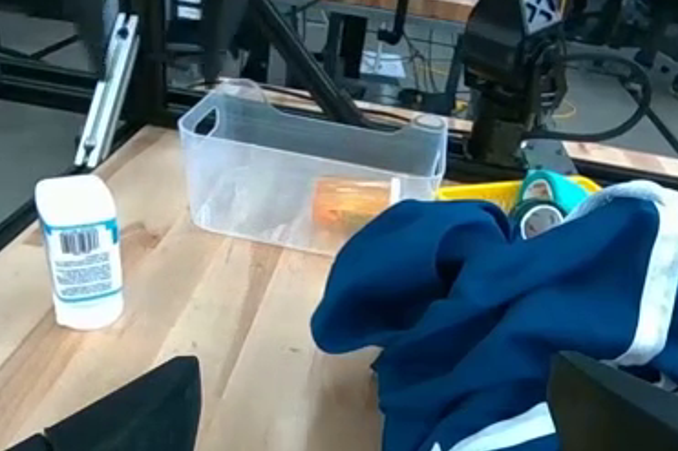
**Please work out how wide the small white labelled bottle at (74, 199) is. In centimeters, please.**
roughly 3.7 cm

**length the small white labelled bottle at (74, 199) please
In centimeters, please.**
Probably 8.9 cm.

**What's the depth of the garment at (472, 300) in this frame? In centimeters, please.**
The depth is 22.1 cm.

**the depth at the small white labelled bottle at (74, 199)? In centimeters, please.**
The depth is 32.3 cm.

